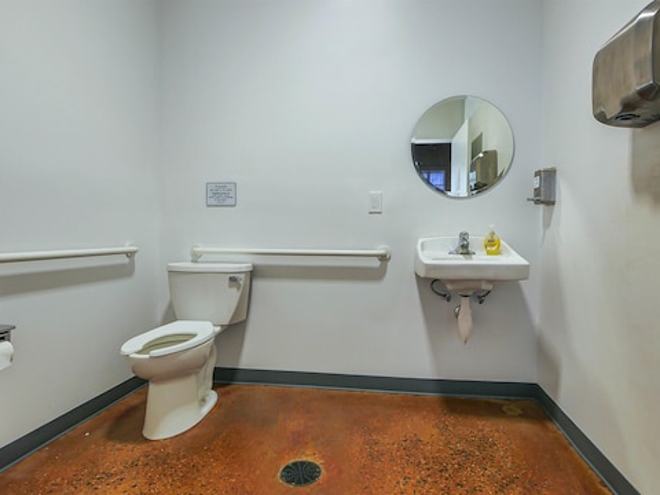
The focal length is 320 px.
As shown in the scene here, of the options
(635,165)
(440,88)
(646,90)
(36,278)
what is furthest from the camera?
(440,88)

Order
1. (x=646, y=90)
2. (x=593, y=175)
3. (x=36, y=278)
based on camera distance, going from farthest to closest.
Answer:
(x=36, y=278) > (x=593, y=175) > (x=646, y=90)

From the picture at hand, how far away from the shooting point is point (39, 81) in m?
1.37

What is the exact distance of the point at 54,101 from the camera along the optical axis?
1.43 meters

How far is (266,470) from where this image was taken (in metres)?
1.22

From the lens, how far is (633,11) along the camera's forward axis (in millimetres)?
941

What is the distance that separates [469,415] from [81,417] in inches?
71.9

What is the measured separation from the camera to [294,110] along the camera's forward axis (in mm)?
1810

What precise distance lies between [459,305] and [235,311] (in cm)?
119

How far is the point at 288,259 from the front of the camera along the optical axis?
184cm

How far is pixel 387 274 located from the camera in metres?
1.74

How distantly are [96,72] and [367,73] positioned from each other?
132 cm

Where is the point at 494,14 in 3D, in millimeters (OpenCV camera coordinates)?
(860, -1210, 1591)

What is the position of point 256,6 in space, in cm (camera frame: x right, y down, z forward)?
(-40, -134, 182)

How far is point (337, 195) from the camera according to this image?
178cm

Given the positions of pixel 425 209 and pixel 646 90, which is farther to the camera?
pixel 425 209

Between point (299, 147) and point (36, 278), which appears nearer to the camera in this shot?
point (36, 278)

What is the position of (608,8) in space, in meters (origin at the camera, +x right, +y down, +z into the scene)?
(1.00, -0.85, 1.06)

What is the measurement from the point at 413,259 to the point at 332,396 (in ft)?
2.84

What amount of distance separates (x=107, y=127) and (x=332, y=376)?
5.67 feet

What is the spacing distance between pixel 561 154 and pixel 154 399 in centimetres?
212

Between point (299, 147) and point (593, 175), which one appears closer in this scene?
point (593, 175)

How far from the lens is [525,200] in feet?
5.25
